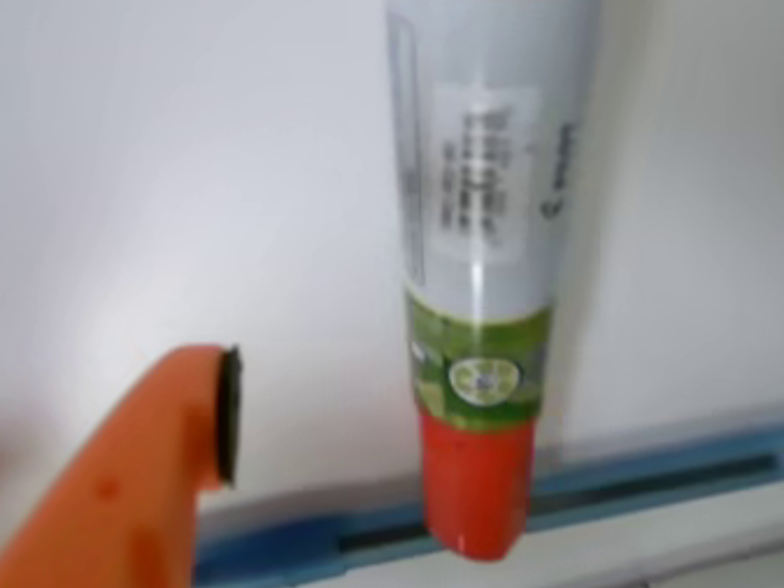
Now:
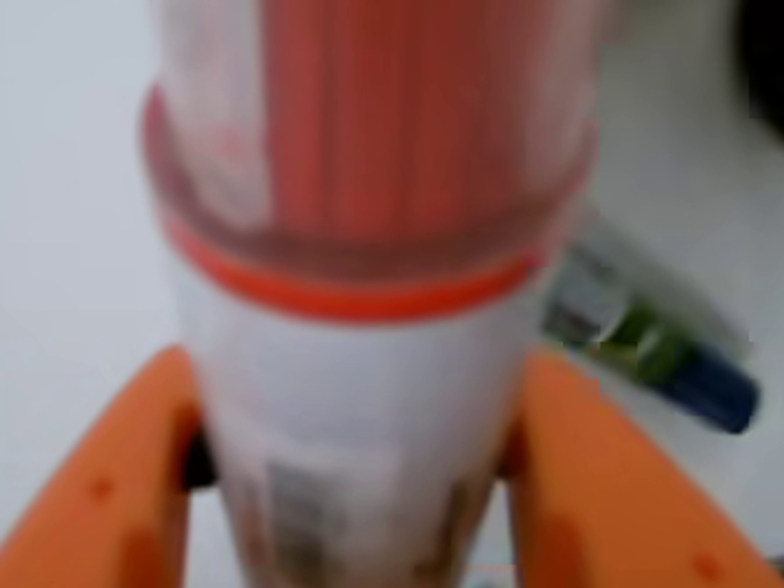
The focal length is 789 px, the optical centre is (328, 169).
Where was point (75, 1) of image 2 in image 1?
out of view
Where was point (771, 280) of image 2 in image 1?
out of view
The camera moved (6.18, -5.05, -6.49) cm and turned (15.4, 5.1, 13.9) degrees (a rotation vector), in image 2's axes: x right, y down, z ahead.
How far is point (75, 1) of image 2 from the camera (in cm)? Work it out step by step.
In image 1: out of view, so can't triangulate
Depth by eye: about 13.9 cm
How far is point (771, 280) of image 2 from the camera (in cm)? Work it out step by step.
In image 1: out of view, so can't triangulate
Depth by eye: about 19.9 cm
